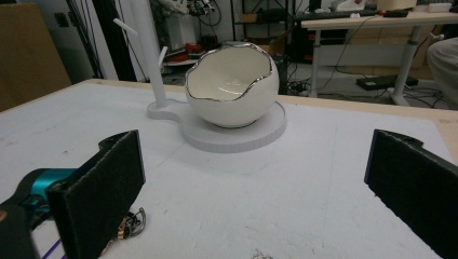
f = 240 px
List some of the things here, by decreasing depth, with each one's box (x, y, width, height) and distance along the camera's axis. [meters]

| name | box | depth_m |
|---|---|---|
| brown cardboard box | [239, 14, 18, 9] | 2.720 |
| black metal shelf | [230, 0, 65, 41] | 2.683 |
| brown cardboard box | [247, 30, 44, 26] | 2.517 |
| brown cardboard box | [0, 3, 71, 108] | 1.633 |
| white desk | [301, 12, 157, 94] | 1.091 |
| white ceramic bowl | [186, 43, 93, 84] | 0.387 |
| white mug tree stand | [130, 0, 157, 153] | 0.338 |
| white desk | [0, 80, 458, 179] | 0.244 |
| small metal keychain | [116, 207, 30, 33] | 0.222 |

